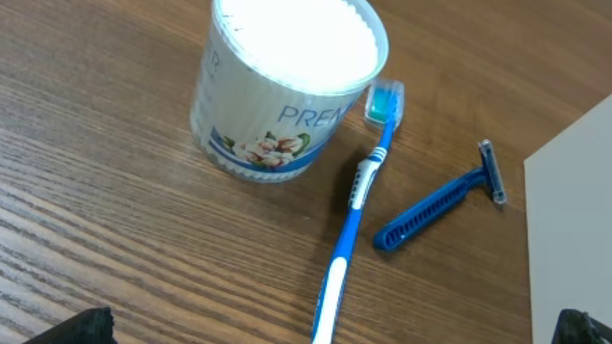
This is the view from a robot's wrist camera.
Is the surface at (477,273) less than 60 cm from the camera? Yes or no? Yes
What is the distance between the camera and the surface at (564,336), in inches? About 3.4 in from the camera.
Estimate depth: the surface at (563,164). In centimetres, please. The depth is 29.0 cm.
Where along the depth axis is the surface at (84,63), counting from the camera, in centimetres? Around 24.6 cm.
